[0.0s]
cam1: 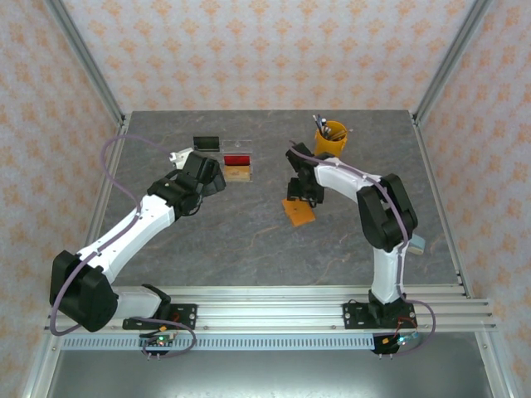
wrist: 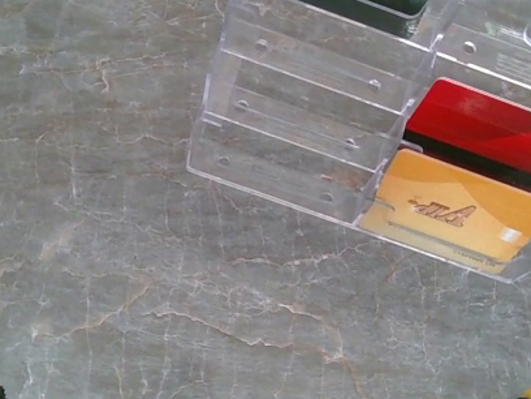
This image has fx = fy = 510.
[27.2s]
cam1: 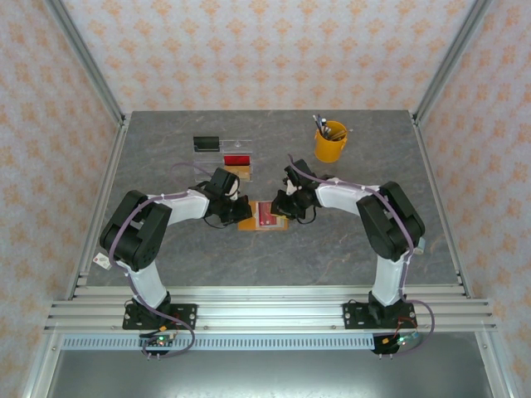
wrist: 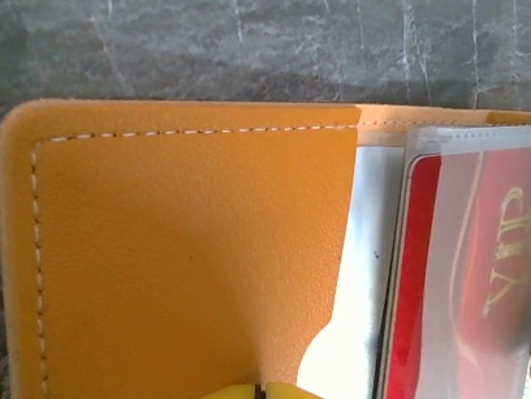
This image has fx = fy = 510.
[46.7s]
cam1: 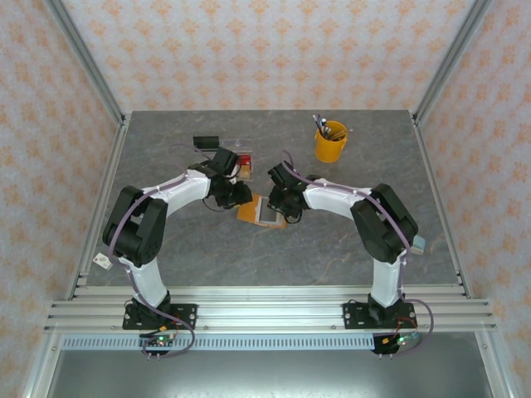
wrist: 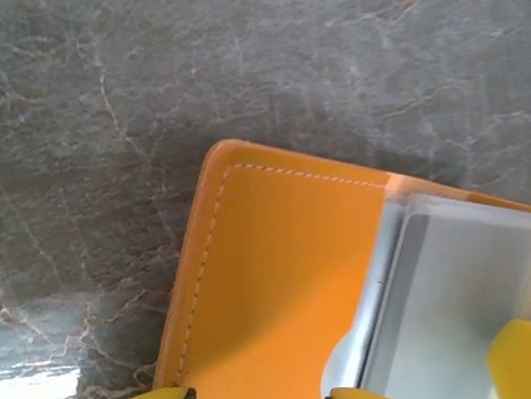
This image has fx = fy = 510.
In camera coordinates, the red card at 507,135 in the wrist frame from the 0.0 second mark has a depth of 25.5cm.
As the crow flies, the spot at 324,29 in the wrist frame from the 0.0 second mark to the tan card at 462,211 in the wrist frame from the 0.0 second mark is 11.8cm.
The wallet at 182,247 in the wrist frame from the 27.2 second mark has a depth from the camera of 7.4cm.
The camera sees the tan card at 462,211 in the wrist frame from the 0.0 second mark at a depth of 27.0cm.
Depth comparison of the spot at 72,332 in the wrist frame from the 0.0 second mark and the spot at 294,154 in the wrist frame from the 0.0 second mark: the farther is the spot at 294,154 in the wrist frame from the 0.0 second mark.
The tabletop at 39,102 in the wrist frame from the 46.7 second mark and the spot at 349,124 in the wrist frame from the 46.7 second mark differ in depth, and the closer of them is the tabletop at 39,102 in the wrist frame from the 46.7 second mark.
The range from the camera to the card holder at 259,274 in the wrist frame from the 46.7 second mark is 11.1cm.
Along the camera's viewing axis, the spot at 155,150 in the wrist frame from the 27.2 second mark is 6.8cm out.
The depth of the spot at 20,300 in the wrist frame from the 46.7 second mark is 10.6cm.
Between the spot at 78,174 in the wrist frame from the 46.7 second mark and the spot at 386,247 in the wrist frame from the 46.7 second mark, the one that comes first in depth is the spot at 78,174 in the wrist frame from the 46.7 second mark.
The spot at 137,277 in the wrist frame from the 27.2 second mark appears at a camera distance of 7.1cm.
